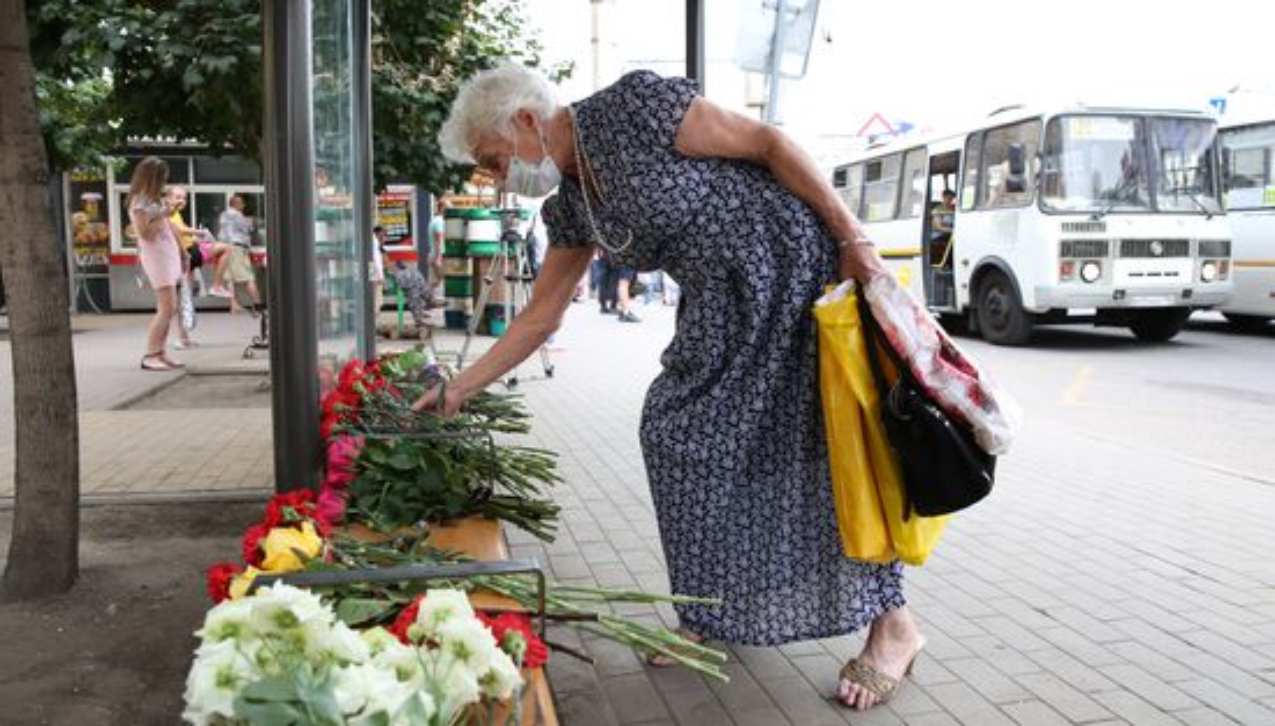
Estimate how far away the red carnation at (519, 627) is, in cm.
182.5
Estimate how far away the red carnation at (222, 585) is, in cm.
204.7
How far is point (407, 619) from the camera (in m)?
1.783
